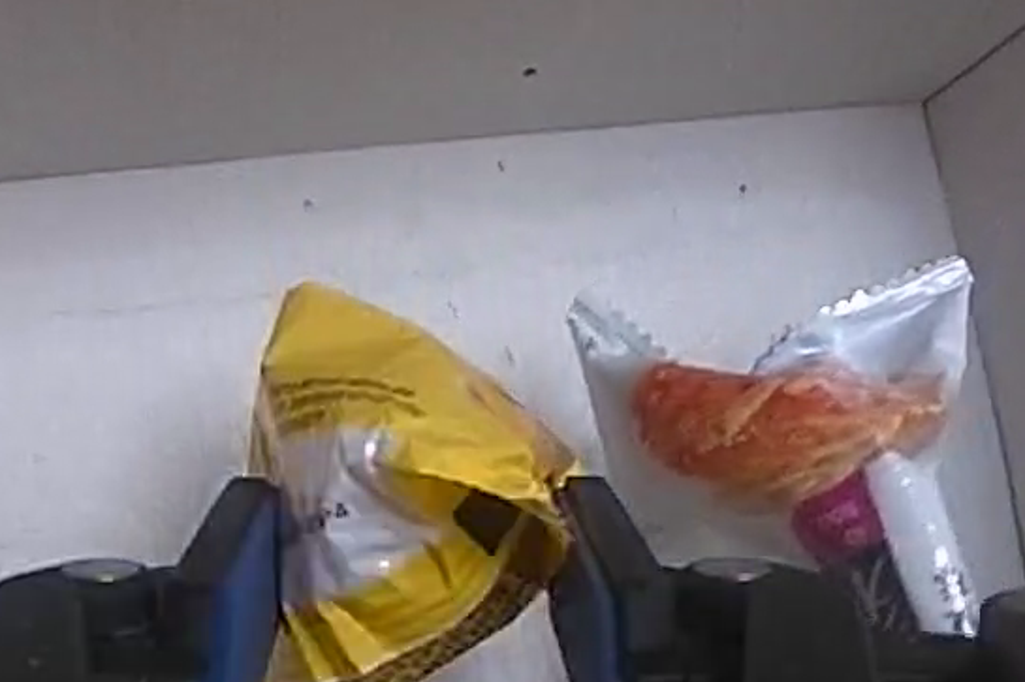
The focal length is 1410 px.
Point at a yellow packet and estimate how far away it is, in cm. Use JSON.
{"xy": [399, 502], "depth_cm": 14.4}
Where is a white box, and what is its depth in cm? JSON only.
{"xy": [173, 10], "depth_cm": 18.1}
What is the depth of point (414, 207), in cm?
24.0
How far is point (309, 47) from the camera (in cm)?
20.0
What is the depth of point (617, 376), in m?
0.194
